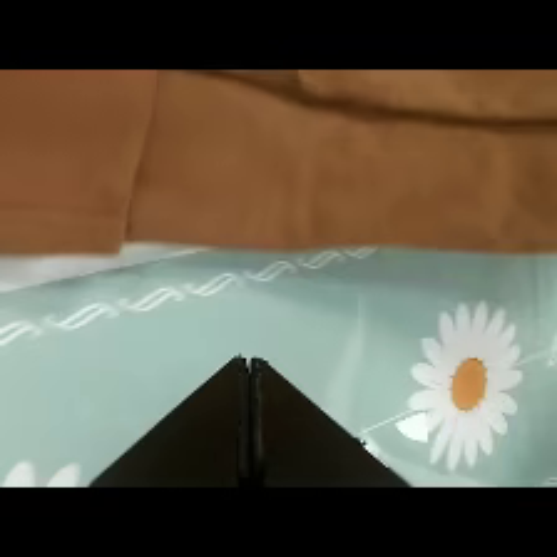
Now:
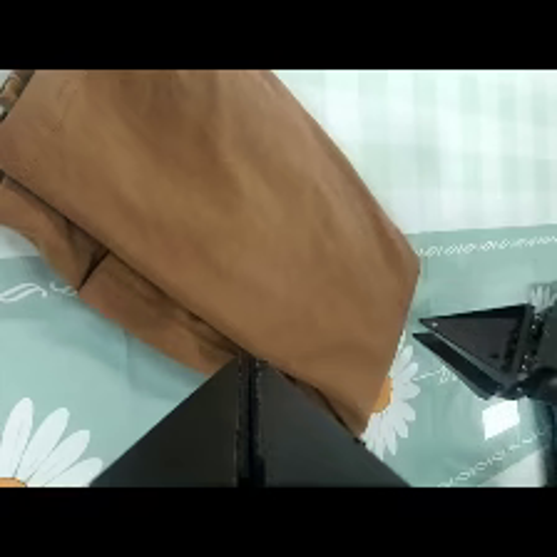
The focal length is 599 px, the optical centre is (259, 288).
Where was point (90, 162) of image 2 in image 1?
[81, 160]
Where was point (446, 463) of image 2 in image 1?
[555, 457]
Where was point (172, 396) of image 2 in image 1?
hidden
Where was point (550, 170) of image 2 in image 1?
out of view
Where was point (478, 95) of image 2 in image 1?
out of view
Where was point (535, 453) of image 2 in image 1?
out of view
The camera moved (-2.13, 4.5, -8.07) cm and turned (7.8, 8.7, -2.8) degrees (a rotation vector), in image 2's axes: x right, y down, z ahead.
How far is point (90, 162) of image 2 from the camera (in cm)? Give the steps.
In image 1: (81, 160)
Lens distortion: small
Without the rotation = (81, 160) rotated by (-7.8, -8.7, 2.8) degrees = (-14, 227)
Parallax in x = -14 − 90 = -104 px
Pixels from centre = -14 − 259 = -273 px
Depth = (focal length × move right − pixels from centre × move ahead) / parallax = (599 × (-2.13) − (-273) × (-8.07)) / (-104) = (-1275.87 − 2203.11) / (-104) = -3478.98 / (-104) = 33.5 cm
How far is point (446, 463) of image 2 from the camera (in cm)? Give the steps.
In image 1: (555, 457)
Lens distortion: small
Without the rotation = (555, 457) rotated by (-7.8, -8.7, 2.8) degrees = (450, 548)
Parallax in y = 548 − 463 = 85 px
Pixels from centre = 548 − 288 = 260 px
Depth = (focal length × move down − pixels from centre × move ahead) / parallax = (599 × 4.5 − 260 × (-8.07)) / 85 = (2695.5 − (-2098.2)) / 85 = 4793.7 / 85 = 56.4 cm
